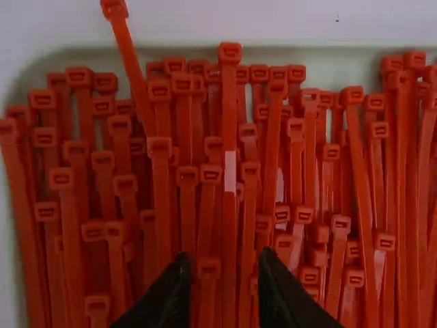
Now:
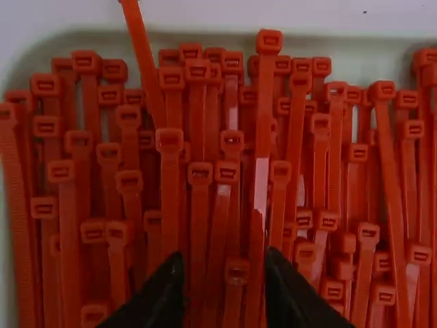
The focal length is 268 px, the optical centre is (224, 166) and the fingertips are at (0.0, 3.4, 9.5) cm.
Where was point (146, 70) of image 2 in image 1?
[135, 83]
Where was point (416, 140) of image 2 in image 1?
[382, 140]
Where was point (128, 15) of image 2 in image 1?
[117, 34]
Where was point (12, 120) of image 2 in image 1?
[14, 134]
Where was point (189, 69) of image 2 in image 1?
[175, 82]
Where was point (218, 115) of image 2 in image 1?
[202, 122]
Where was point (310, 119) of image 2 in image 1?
[286, 123]
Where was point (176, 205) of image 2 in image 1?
[167, 205]
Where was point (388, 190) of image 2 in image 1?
[358, 186]
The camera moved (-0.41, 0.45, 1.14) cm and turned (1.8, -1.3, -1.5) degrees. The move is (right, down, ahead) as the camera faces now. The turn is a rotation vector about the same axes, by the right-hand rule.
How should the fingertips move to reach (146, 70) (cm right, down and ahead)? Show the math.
In image 1: (135, 83)
Lens distortion: small
With the camera's turn undone = (135, 83) rotated by (-1.8, 1.3, 1.5) degrees = (145, 91)
Shift in y = 91 - 70 = 21 px
Pixels from centre = 91 - 166 = -75 px
Depth = (focal length × move down - pixels from centre × move ahead) / shift = (268 × 0.45 - (-75) × 1.14) / 21 = (120.6 - (-85.5)) / 21 = 206.1 / 21 = 9.8 cm
Right of the camera = (x - centre x) × depth / focal length = (146 - 224) × 9.8 / 268 = -2.9 cm
Down from the camera = (y - centre y) × depth / focal length = (70 - 166) × 9.8 / 268 = -3.5 cm
Offset = (right, down, depth) - fingertips = (-2.9, -3.5, 9.8) - (0.0, 3.4, 9.5) = (-2.9, -6.9, 0.3) cm
Would the fingertips close on that exact spot? no
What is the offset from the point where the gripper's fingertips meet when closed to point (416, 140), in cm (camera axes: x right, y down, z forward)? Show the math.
In image 1: (382, 140)
Lens distortion: small
With the camera's turn undone = (382, 140) rotated by (-1.8, 1.3, 1.5) degrees = (390, 152)
Shift in x = 390 - 416 = -26 px
Pixels from centre = 390 - 224 = 166 px
Depth = (focal length × move right - pixels from centre × move ahead) / shift = (268 × (-0.41) - 166 × 1.14) / (-26) = (-109.88 - 189.24) / (-26) = -299.12 / (-26) = 11.5 cm
Right of the camera ≈ 8.4 cm
Down from the camera ≈ -1.1 cm
Offset = (right, down, depth) - fingertips = (8.4, -1.1, 11.5) - (0.0, 3.4, 9.5) = (8.4, -4.5, 2.0) cm
Would the fingertips close on that exact spot? no
